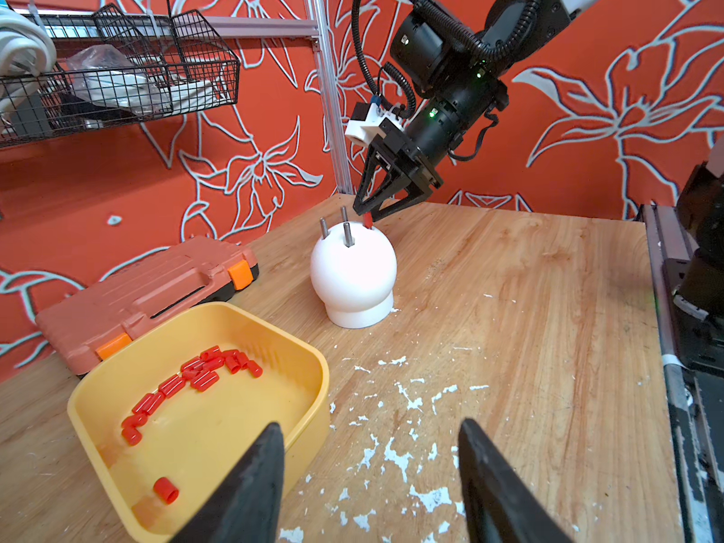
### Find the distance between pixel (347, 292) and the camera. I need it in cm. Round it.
38 centimetres

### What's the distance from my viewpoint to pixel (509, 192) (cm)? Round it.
71 centimetres

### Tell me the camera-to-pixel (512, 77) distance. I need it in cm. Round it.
61 centimetres

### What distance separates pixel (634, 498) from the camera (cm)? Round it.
22 centimetres

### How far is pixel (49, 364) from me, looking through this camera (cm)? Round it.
46 centimetres

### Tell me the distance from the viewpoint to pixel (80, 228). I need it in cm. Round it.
51 centimetres

